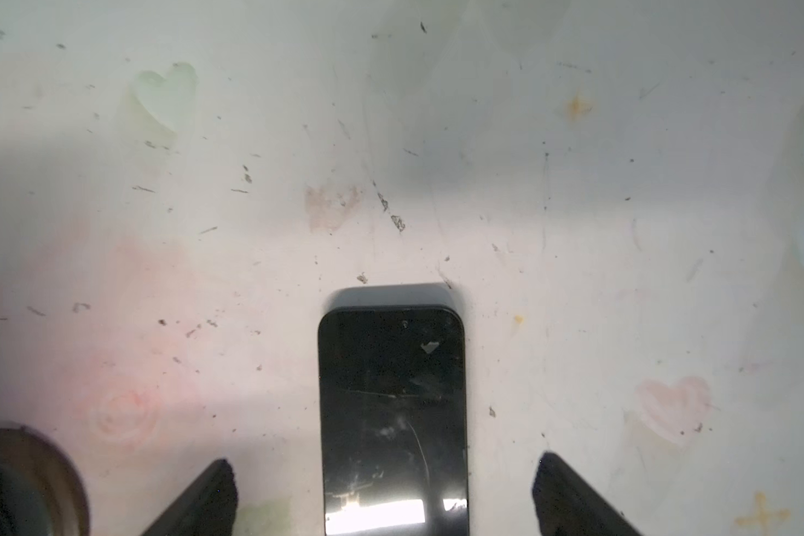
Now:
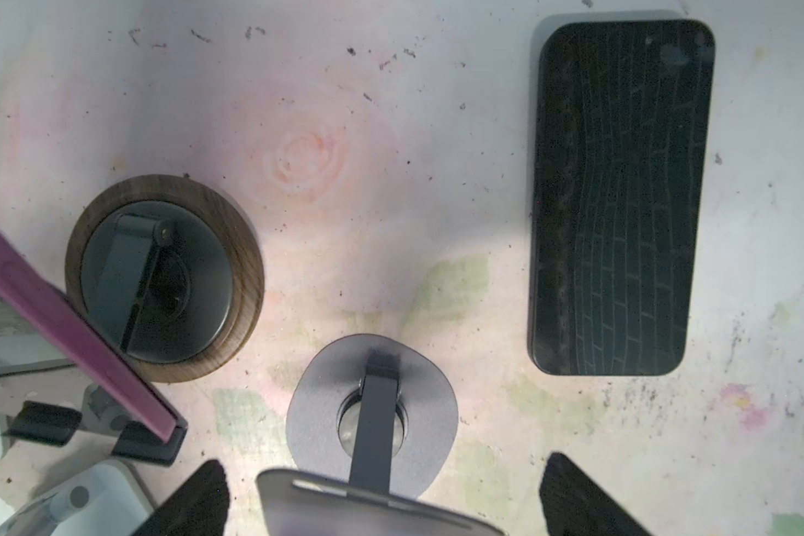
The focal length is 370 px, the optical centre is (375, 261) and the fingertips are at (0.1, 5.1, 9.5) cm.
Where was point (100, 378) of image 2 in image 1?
out of view
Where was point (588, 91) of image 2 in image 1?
[359, 364]
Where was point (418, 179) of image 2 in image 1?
[223, 431]
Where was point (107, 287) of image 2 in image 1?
out of view
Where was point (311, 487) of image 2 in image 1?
out of view
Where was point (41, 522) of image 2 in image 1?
out of view
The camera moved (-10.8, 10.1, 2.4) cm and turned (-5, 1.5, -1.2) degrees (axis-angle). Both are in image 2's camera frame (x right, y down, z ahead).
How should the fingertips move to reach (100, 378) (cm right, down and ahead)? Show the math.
Same point in image 1: out of view, so can't triangulate
Depth by eye ≈ 10.0 cm
Right of the camera ≈ -7.5 cm
Down from the camera ≈ 3.0 cm
From the fingertips = (right, down, depth) − fingertips = (-7.5, 3.0, 10.0) − (0.1, 5.1, 9.5) = (-7.6, -2.1, 0.5) cm
Between the fingers? no
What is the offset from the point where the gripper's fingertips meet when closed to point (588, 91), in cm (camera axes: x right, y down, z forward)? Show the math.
Same point in image 1: (359, 364)
Lens distortion: small
Corrected for the turn = (359, 364) rotated by (5, -1.5, 1.2) degrees = (348, 330)
Shift in x = 348 − 588 = -240 px
Pixels from centre = 348 − 375 = -27 px
Depth = (focal length × move right − pixels from centre × move ahead) / shift = (370 × (-10.8) − (-27) × 2.4) / (-240) = (-3996 − (-64.8)) / (-240) = -3931.2 / (-240) = 16.4 cm
Right of the camera ≈ 9.5 cm
Down from the camera ≈ -7.1 cm
From the fingertips = (right, down, depth) − fingertips = (9.5, -7.1, 16.4) − (0.1, 5.1, 9.5) = (9.4, -12.2, 6.9) cm
Between the fingers? no
